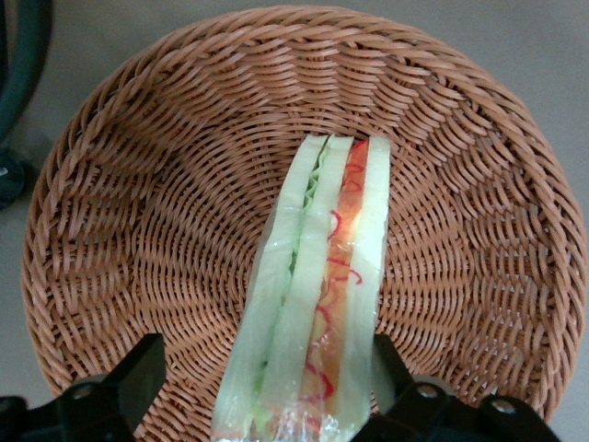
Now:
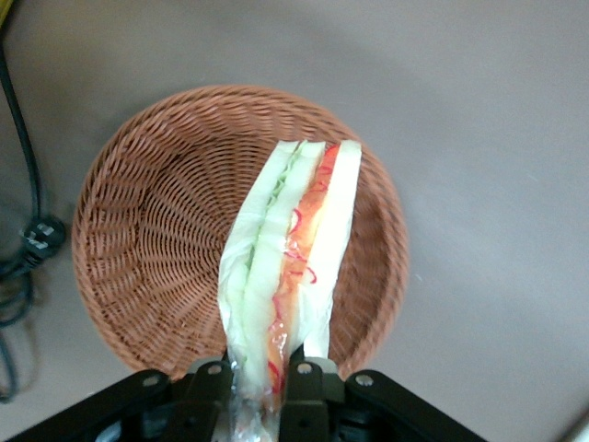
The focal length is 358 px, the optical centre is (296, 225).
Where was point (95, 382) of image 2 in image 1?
hidden
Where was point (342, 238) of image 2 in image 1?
moved
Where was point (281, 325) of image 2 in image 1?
moved
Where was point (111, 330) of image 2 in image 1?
[60, 360]
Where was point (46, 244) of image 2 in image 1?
out of view
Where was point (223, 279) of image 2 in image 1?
moved
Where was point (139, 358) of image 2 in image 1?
hidden
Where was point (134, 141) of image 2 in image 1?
[183, 67]
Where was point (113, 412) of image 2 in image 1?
on the gripper
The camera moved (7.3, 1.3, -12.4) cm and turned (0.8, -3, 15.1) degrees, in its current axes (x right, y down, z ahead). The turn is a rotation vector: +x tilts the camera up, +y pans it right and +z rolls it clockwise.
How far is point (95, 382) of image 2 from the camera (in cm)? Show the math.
Match in image 1: hidden, so can't triangulate
Estimated depth ≈ 39.9 cm
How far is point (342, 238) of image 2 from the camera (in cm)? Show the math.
Match in image 1: it moved, so can't triangulate
Estimated depth ≈ 15.4 cm
